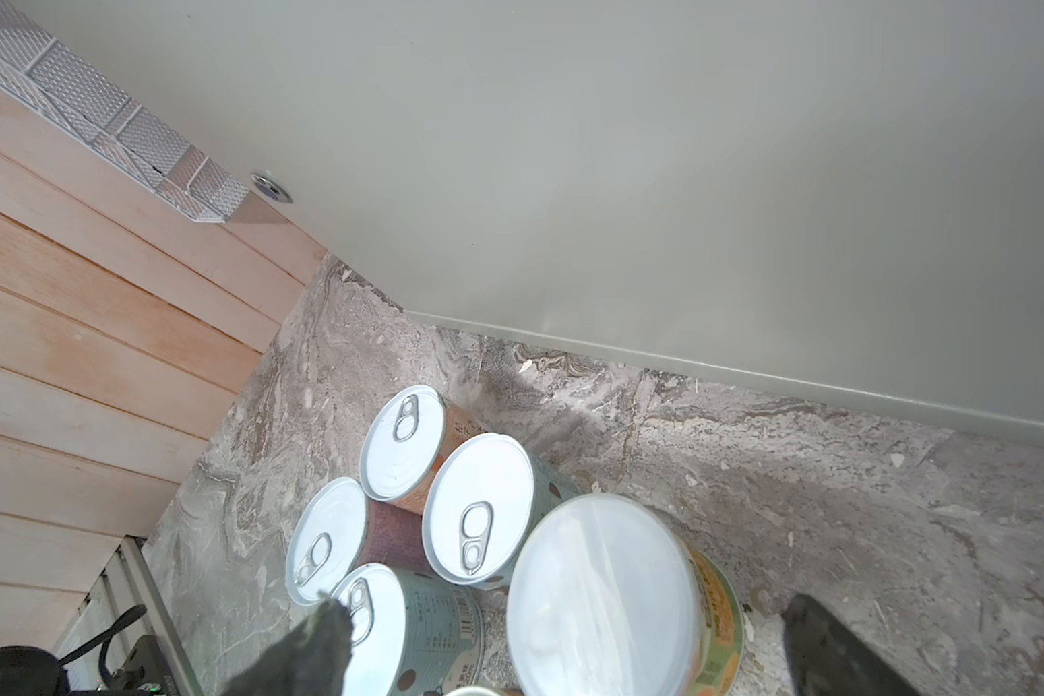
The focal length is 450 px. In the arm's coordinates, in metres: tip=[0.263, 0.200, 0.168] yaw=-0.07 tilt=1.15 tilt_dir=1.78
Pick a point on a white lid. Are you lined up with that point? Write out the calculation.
White lid: at (604, 610)
Spot straight below the gripper: (667, 646)
Offset right in the picture ≈ -0.021 m
Offset up in the picture ≈ 0.012 m
Picture right, in the arm's axes = (cos(yaw), sin(yaw)) = (cos(-0.07), sin(-0.07)) = (0.998, -0.070)
Picture up, in the arm's axes = (-sin(yaw), cos(yaw)) = (0.070, 0.998)
Move = offset right × picture right + offset up × picture up = -0.021 × (0.998, -0.070) + 0.012 × (0.070, 0.998) = (-0.020, 0.013) m
New position = tip + move = (0.263, 0.200) + (-0.020, 0.013) = (0.243, 0.213) m
Distance to move = √((-0.020)² + 0.013²) = 0.024 m
Lined up (within 0.02 m)? 0.024 ≥ 0.02, so no
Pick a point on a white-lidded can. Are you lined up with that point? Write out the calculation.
White-lidded can: at (496, 488)
Spot straight below the gripper: (667, 646)
Offset right in the picture ≈ -0.092 m
Offset up in the picture ≈ 0.075 m
Picture right, in the arm's axes = (cos(yaw), sin(yaw)) = (cos(-0.07), sin(-0.07)) = (0.998, -0.070)
Picture up, in the arm's axes = (-sin(yaw), cos(yaw)) = (0.070, 0.998)
Move = offset right × picture right + offset up × picture up = -0.092 × (0.998, -0.070) + 0.075 × (0.070, 0.998) = (-0.087, 0.081) m
New position = tip + move = (0.263, 0.200) + (-0.087, 0.081) = (0.176, 0.281) m
Distance to move = √((-0.087)² + 0.081²) = 0.119 m
Lined up (within 0.02 m)? 0.119 ≥ 0.02, so no
